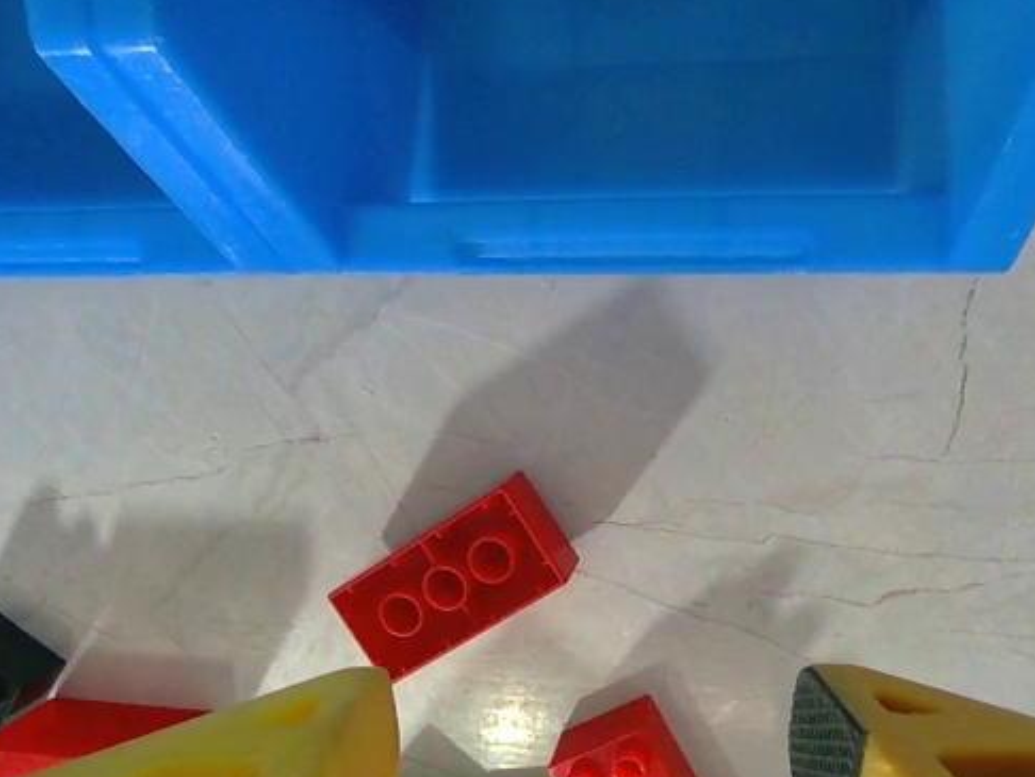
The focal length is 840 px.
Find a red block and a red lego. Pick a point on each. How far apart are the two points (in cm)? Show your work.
Red block: pixel (499, 554), depth ≈ 23.2 cm
Red lego: pixel (622, 775), depth ≈ 23.0 cm
Gap across the image ≈ 7.0 cm
Depth gap = 23.2 - 23.0 = 0.2 cm
Distance = sqrt(gap across the image^2 + depth gap^2) = sqrt(7.0^2 + 0.2^2) = 7.0 cm
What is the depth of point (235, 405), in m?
0.260
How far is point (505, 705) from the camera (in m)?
0.258
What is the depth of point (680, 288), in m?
0.230
